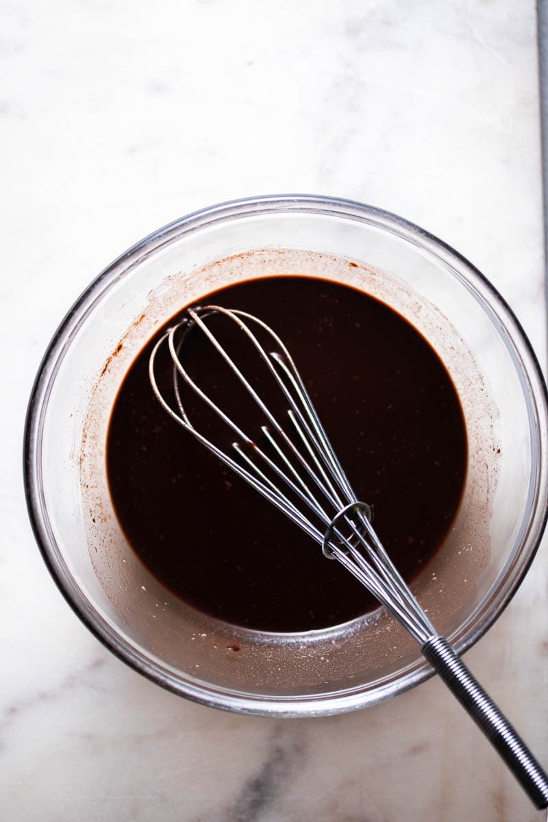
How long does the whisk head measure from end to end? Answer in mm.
153 mm
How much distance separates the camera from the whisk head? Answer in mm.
464 mm
